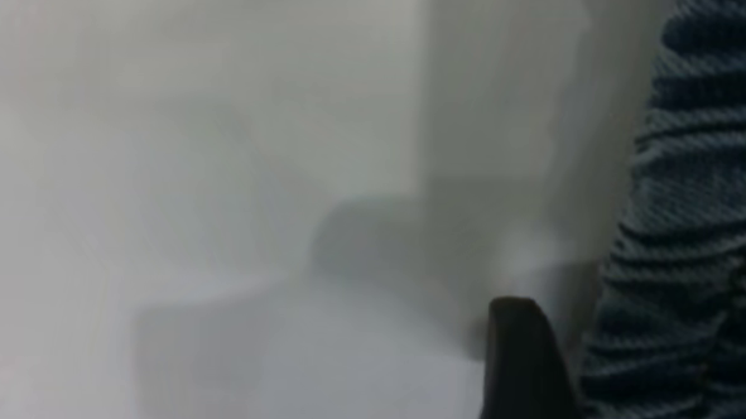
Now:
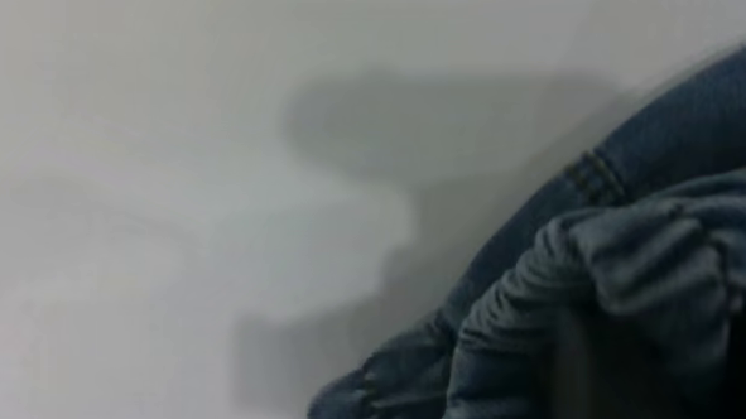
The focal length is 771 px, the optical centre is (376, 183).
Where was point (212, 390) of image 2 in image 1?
out of view
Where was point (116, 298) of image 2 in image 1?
out of view
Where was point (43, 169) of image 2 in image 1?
out of view
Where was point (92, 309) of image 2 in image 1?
out of view
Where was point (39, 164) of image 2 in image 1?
out of view
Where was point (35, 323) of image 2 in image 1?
out of view
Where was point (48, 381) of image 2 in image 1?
out of view
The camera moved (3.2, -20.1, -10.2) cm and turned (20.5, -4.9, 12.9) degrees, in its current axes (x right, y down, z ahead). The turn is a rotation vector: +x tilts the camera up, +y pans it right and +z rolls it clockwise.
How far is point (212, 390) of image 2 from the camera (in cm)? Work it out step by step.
In image 1: out of view, so can't triangulate
Depth ≈ 21.6 cm
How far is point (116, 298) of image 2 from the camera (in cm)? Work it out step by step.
In image 1: out of view, so can't triangulate
Depth ≈ 21.8 cm
